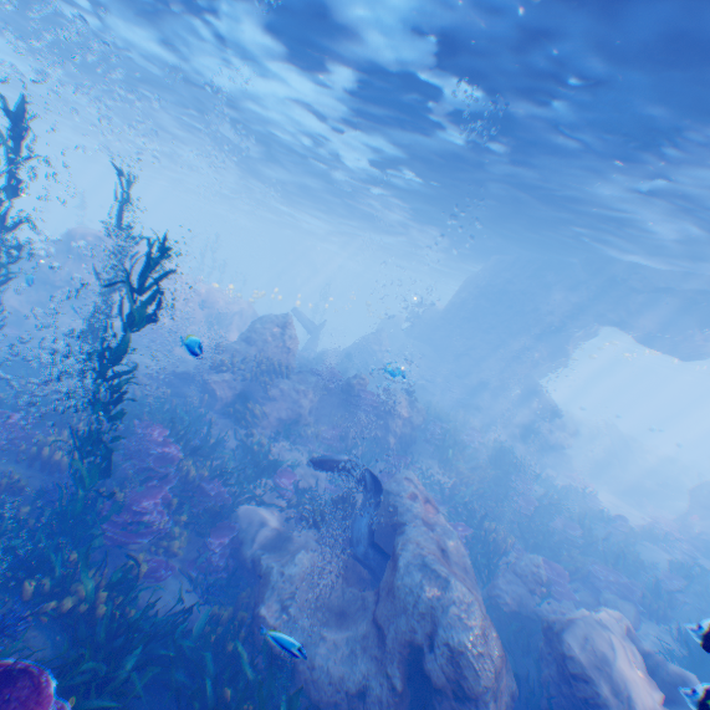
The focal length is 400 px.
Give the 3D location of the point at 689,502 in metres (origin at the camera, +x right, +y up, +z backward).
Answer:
(18.39, -8.13, -21.58)

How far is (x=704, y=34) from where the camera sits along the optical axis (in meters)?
7.12

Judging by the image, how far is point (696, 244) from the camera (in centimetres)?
1553

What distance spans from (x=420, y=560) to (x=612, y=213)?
15.1 meters

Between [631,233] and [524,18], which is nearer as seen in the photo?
[524,18]

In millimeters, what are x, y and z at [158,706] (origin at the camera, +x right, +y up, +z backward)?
(-2868, -5145, -5850)

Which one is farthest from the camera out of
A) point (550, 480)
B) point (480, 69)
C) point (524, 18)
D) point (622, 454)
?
point (622, 454)

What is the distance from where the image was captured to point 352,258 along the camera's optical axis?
61.0 meters

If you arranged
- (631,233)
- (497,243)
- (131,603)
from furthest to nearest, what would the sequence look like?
(497,243), (631,233), (131,603)

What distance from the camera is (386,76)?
1180cm

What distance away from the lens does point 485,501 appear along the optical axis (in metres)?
15.1

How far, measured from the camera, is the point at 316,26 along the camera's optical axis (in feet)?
35.1

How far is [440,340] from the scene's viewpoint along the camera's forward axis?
31140 mm

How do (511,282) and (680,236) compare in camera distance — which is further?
(511,282)

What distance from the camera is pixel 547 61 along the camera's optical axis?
29.7ft

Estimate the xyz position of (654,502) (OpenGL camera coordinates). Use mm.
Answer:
(22223, -10972, -29140)

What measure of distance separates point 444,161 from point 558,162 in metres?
4.55

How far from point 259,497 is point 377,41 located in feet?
42.2

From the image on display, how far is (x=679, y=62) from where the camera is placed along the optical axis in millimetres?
7869

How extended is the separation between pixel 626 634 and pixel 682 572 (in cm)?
1147

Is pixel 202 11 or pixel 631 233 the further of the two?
pixel 631 233

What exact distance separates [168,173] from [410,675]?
48.1m

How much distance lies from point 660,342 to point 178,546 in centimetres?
2675
